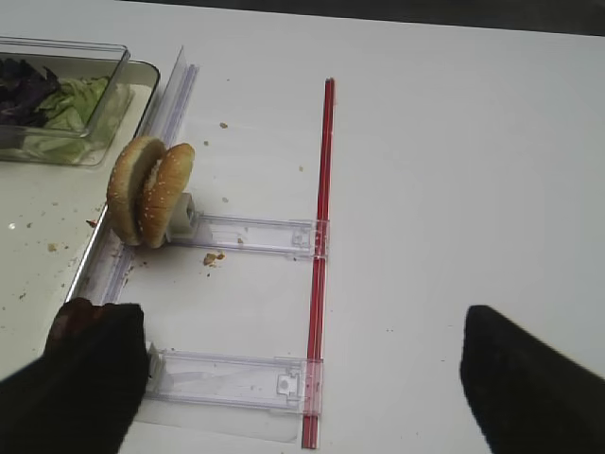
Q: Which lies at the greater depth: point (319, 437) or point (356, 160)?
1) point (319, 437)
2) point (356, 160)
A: 2
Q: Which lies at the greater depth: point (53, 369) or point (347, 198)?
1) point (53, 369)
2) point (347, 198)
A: 2
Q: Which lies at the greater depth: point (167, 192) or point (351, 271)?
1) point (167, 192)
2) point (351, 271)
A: 2
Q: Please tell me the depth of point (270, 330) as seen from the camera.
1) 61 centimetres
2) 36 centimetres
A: 2
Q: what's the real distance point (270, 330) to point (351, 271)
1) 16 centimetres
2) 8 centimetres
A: 2
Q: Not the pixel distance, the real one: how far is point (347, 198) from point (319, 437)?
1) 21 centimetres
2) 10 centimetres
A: 1
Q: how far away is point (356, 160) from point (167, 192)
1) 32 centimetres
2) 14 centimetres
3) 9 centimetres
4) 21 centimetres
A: 4
